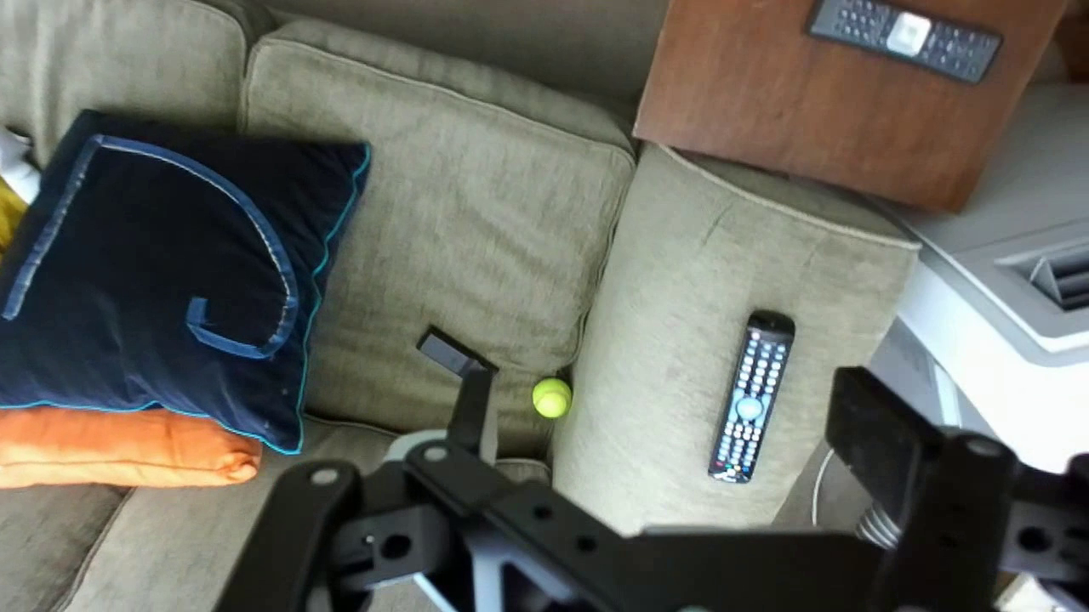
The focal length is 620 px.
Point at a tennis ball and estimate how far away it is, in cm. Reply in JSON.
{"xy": [553, 399], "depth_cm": 100.6}
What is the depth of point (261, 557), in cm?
8.9
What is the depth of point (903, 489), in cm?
12.8
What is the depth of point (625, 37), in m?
1.186
